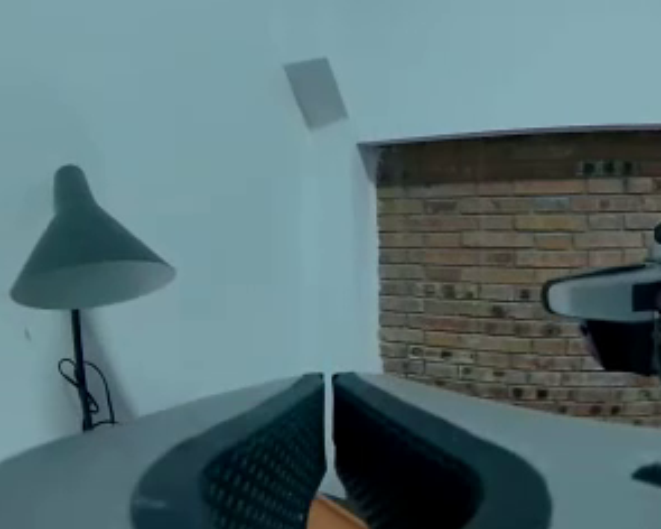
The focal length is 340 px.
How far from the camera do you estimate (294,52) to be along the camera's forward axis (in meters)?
0.901

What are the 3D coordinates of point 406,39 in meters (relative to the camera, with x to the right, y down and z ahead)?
(0.262, -0.743, 0.962)

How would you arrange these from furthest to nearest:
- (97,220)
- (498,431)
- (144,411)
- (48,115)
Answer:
(144,411) > (48,115) > (97,220) > (498,431)

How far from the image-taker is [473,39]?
34.90 inches

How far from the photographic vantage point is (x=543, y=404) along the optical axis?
1.091 m

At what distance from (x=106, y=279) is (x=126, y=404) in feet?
1.173

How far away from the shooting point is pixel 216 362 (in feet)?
2.454

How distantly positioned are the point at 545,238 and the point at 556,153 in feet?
0.940

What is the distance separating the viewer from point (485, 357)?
115.6cm

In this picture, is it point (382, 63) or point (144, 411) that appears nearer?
point (144, 411)

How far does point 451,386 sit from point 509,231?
23.59 inches

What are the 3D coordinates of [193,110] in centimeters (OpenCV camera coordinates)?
(-28.6, -31.4, 62.5)

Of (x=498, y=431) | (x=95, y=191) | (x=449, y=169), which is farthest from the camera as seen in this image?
(x=449, y=169)

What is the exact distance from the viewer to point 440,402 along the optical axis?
0.091 m

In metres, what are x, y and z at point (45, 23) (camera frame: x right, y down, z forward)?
(-0.417, -0.333, 0.323)

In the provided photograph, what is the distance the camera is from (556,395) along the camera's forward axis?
1.068m

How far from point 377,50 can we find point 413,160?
1.343ft

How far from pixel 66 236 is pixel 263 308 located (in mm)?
689

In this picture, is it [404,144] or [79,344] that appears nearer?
[79,344]

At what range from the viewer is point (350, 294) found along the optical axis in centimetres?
108.8

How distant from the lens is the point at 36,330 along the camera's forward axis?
391 millimetres

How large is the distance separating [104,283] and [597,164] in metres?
1.307
